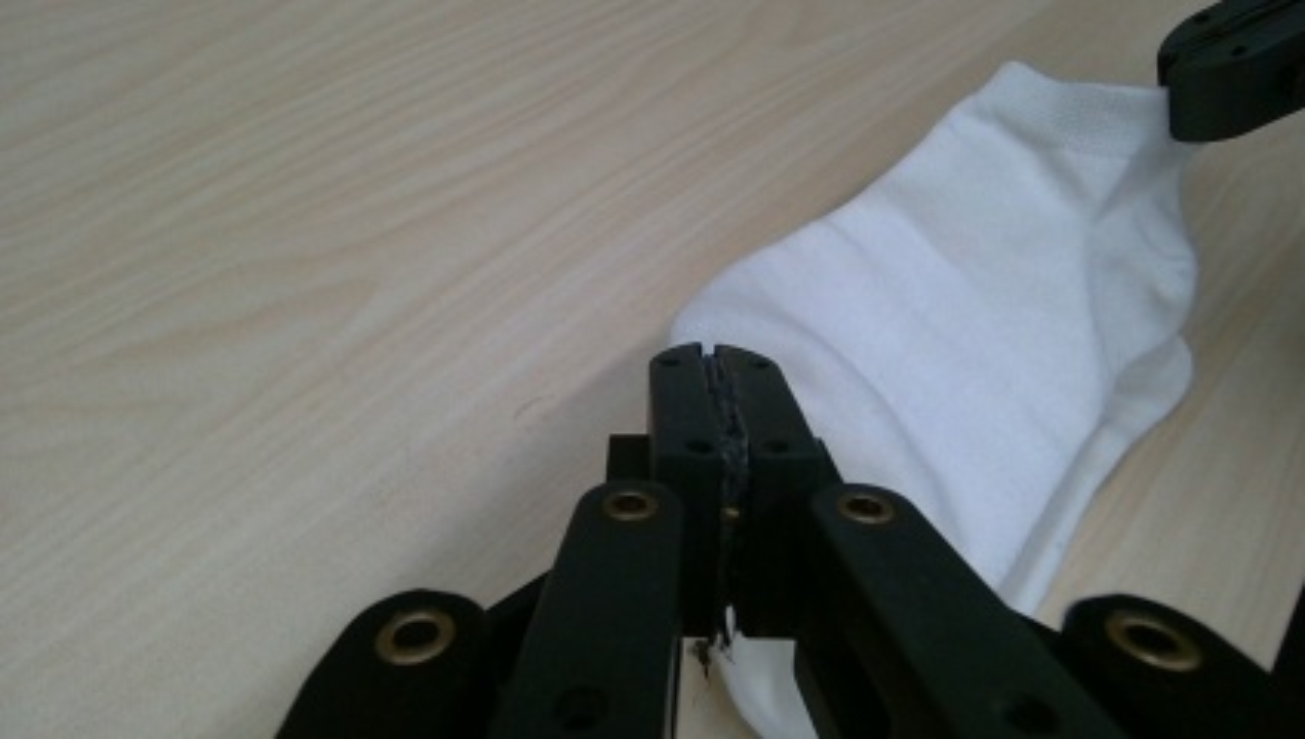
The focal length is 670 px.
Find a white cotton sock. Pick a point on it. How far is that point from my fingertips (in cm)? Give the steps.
Where the fingertips would meet: at (713, 408), depth ≈ 11.2 cm
White cotton sock: at (961, 312), depth ≈ 19.6 cm
Ahead = object depth − fingertip depth = 19.6 − 11.2 = 8.4 cm
Right of the fingertips ≈ 8.1 cm
Down from the fingertips ≈ -2.3 cm
Straight-line distance = √(ahead² + right² + down²) = √(8.4² + 8.1² + (-2.3)²) = 11.9 cm
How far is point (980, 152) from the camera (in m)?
0.211
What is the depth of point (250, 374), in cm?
16.9
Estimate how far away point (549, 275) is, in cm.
20.0
